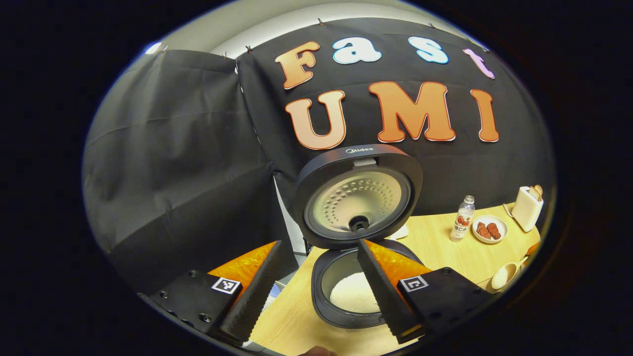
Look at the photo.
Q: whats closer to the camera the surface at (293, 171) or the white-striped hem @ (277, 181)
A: white-striped hem not visible
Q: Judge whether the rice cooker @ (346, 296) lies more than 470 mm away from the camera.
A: no
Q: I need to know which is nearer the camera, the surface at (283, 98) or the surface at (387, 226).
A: surface at (387, 226)
